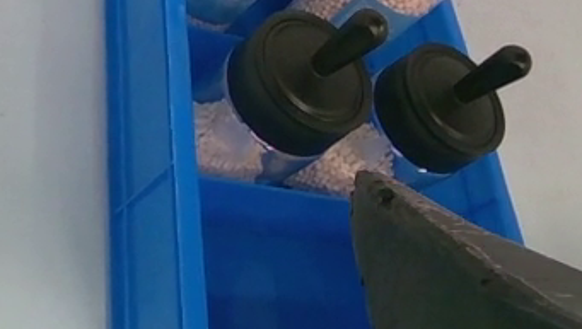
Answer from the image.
Question: Does the photo show a blue tray?
Answer: yep

